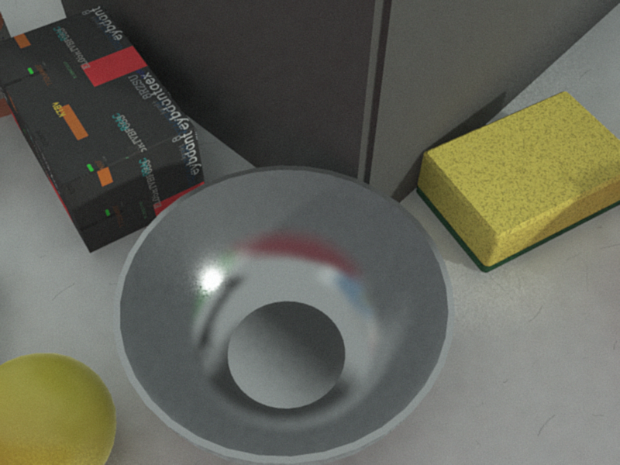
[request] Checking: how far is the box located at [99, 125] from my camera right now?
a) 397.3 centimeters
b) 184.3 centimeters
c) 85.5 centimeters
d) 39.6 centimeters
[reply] d
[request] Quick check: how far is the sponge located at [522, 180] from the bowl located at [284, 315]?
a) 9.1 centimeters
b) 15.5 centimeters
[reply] b
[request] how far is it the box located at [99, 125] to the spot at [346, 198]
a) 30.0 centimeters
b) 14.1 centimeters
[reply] b
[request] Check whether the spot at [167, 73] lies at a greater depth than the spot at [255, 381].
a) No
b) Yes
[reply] b
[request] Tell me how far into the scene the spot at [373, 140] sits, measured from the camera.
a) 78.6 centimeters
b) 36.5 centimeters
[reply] b
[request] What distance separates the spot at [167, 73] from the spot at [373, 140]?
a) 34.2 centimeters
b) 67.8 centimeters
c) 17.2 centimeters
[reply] c
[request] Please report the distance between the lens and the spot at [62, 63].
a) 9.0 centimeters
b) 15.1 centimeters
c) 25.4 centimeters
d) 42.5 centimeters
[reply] d
